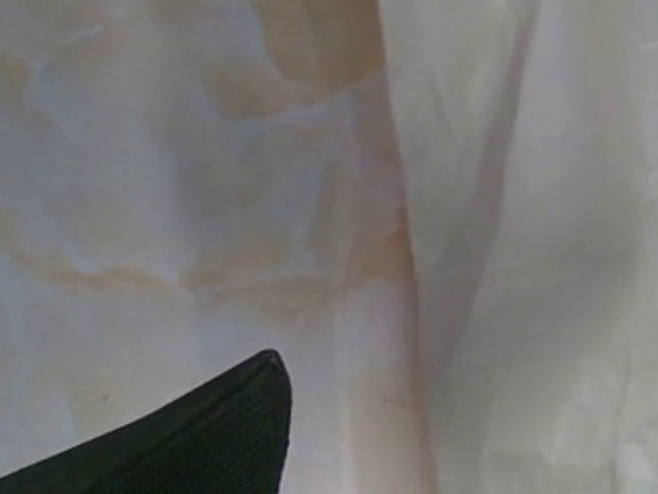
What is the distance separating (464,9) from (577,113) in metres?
0.032

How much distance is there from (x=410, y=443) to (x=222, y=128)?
0.251 ft

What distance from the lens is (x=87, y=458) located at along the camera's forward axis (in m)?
0.105

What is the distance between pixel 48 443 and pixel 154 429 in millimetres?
73

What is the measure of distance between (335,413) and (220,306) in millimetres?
33

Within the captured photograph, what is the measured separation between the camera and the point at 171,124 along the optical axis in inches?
6.52

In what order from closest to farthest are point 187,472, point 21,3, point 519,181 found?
point 187,472 → point 21,3 → point 519,181

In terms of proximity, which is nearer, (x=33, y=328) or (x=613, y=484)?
(x=33, y=328)

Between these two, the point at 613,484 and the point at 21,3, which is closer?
the point at 21,3

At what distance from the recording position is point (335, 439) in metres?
0.188

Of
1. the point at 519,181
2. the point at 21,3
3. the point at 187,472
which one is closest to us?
the point at 187,472

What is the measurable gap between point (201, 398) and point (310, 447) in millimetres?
68

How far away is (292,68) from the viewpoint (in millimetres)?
166

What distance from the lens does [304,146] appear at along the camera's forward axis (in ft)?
0.557

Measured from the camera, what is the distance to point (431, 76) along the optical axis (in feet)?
0.556

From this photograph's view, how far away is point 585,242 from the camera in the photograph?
184mm

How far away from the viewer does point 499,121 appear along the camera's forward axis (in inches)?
6.84

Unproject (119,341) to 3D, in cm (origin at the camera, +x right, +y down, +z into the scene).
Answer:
(-3.7, 1.7, 17.6)

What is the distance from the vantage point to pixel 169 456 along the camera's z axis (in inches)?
4.19

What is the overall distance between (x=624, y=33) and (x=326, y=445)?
0.104 meters

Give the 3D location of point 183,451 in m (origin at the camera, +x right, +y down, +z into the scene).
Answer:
(-0.016, 0.024, 0.110)

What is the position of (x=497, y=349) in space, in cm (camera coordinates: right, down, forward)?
(3.6, 2.2, 18.8)
